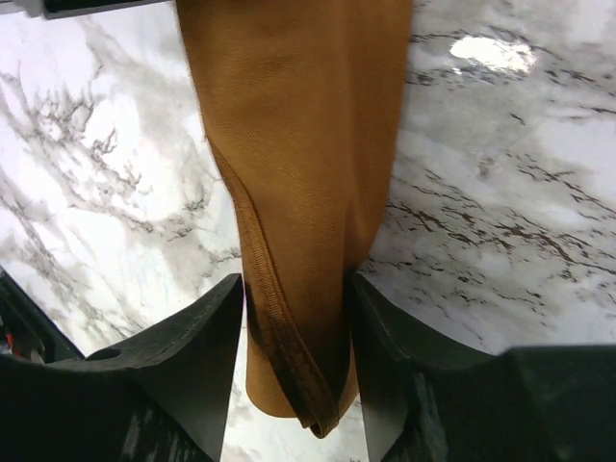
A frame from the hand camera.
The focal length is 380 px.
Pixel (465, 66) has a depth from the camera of 4.4 inches.
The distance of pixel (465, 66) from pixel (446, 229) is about 2.0 inches.
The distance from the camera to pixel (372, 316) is 3.9 inches.
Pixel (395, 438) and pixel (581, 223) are 3.2 inches apart.
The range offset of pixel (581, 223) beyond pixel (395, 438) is 1.4 inches.
